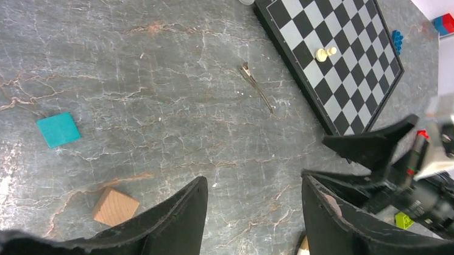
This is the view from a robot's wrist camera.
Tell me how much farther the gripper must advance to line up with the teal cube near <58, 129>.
around 0.075 metres
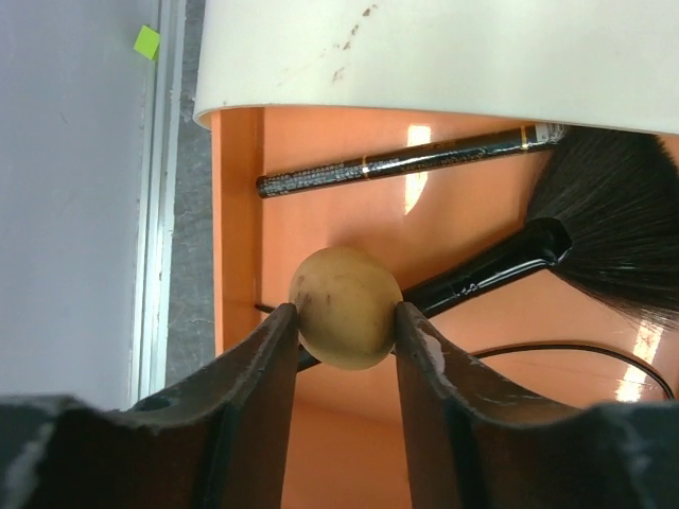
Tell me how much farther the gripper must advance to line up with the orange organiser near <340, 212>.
around 0.054 metres
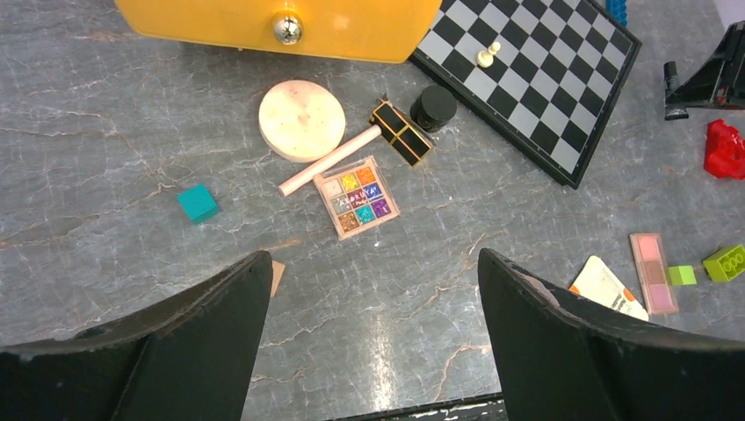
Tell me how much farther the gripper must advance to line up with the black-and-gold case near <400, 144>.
around 0.241 metres
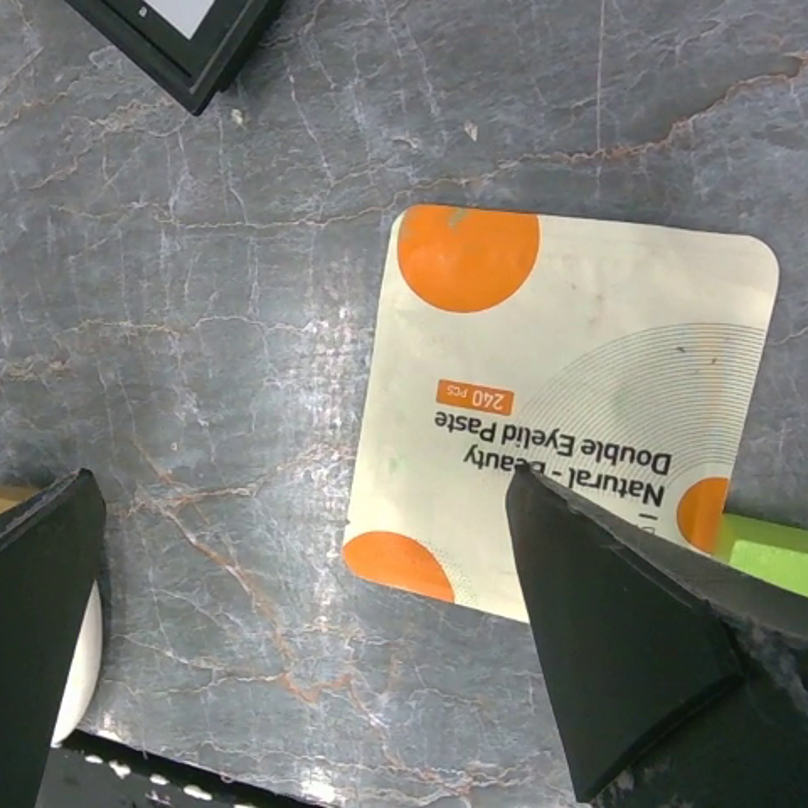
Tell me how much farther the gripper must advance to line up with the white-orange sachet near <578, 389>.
around 0.045 metres
